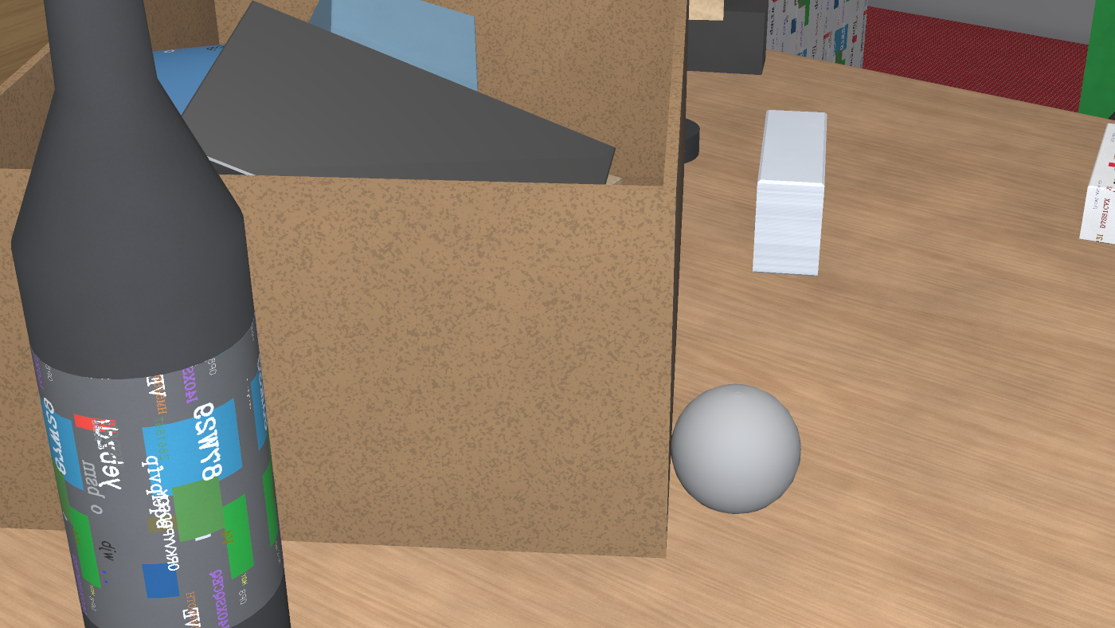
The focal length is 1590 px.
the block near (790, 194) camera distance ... 879 millimeters.
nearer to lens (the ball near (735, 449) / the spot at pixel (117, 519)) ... The spot at pixel (117, 519).
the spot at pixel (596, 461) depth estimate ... 653 millimeters.
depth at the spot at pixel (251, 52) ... 678 millimeters.
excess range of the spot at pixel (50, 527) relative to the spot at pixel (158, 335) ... 184 millimeters.
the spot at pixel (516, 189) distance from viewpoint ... 598 millimeters.
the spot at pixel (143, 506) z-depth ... 540 millimeters.
